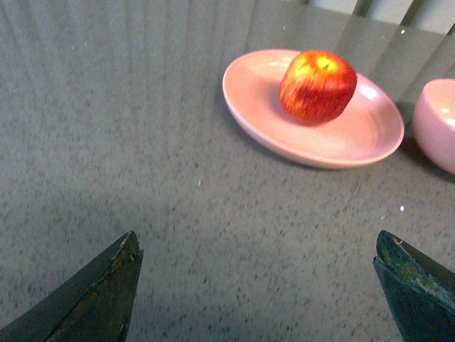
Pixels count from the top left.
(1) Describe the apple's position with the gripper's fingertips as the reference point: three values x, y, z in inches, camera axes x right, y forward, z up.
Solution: (2.9, 6.1, 4.0)
